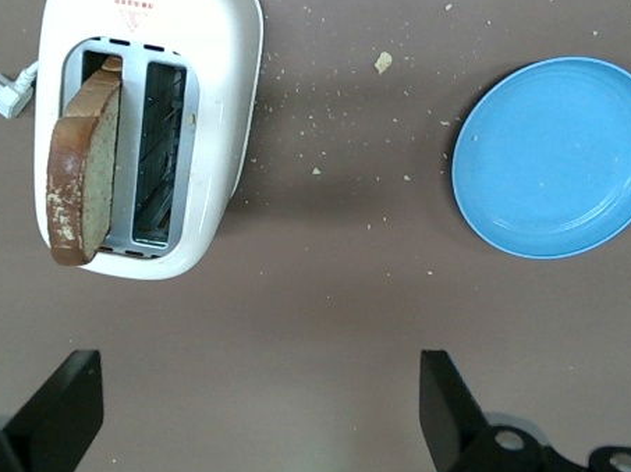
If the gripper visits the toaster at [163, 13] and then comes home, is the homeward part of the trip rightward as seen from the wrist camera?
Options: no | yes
yes

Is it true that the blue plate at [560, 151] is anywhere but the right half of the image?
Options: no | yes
no

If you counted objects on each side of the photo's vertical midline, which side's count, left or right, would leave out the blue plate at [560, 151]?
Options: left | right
left

